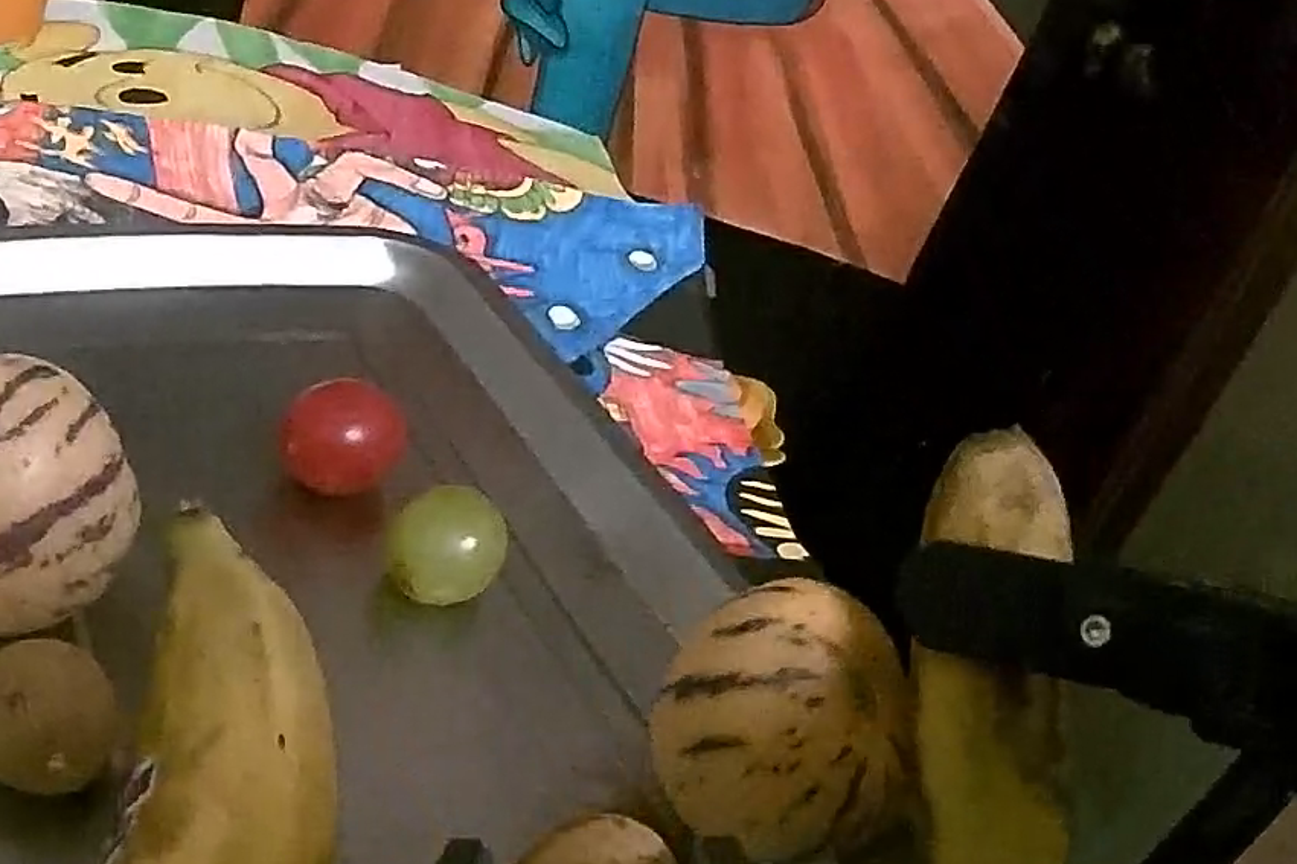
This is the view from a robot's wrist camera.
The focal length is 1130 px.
Approaching the banana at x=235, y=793 to sweep it apart from the small round brown fruit at x=40, y=718: come at it from the right or left, in camera terms?

Left

If y coordinates were measured upward from the bottom edge of the photo, which of the small round brown fruit at x=40, y=718 or the red grape at x=345, y=436 would have the smaller y?

The small round brown fruit

If the red grape at x=345, y=436 and the banana swapped places, would the red grape at x=345, y=436 look bigger to the camera afterward?

Yes

Which border of the image, left or right, is farther from the banana?

Right

Which object has less sideways clearance from the picture's right border, the small round brown fruit at x=40, y=718 or the red grape at x=345, y=436?

The red grape

Which way does the red grape at x=345, y=436 travel if it's shoved outward, away from the photo's middle, left or right?

Left

